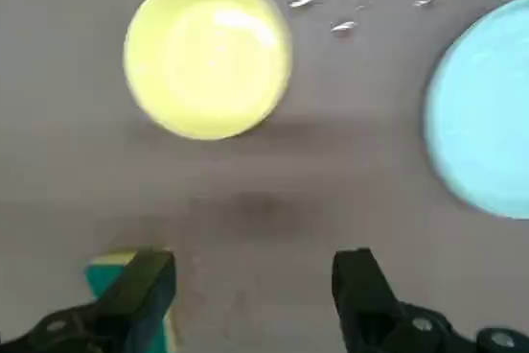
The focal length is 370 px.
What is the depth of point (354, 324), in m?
0.097
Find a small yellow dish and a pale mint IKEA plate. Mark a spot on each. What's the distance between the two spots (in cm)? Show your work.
Small yellow dish: at (207, 50), depth ≈ 30.5 cm
Pale mint IKEA plate: at (503, 119), depth ≈ 31.7 cm
Offset in the image plane ≈ 25.8 cm
Depth offset = 31.7 - 30.5 = 1.2 cm
Straight-line distance = √(offset in the image plane² + depth offset²) = √(25.8² + 1.2²) = 25.8 cm
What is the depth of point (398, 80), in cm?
31.7
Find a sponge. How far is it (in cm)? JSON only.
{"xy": [105, 268], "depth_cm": 32.9}
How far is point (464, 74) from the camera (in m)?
0.310
